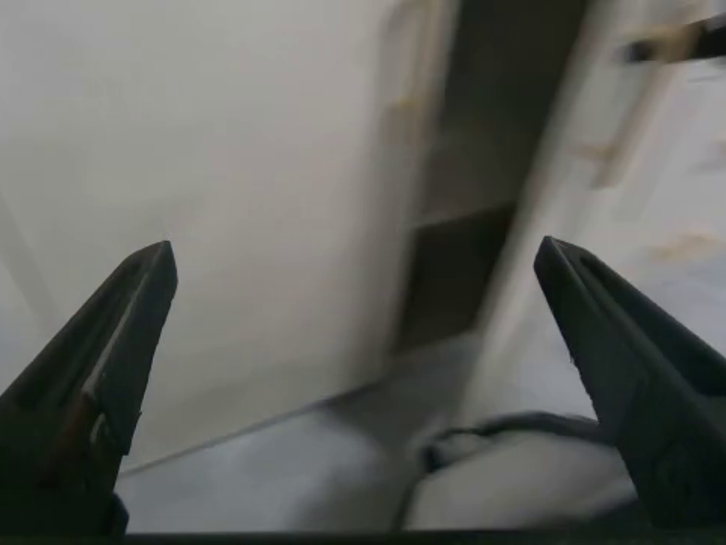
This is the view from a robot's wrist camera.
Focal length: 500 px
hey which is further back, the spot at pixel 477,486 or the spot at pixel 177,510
the spot at pixel 177,510
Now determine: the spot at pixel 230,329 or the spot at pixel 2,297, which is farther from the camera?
the spot at pixel 230,329
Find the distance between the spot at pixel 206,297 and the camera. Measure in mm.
517 mm
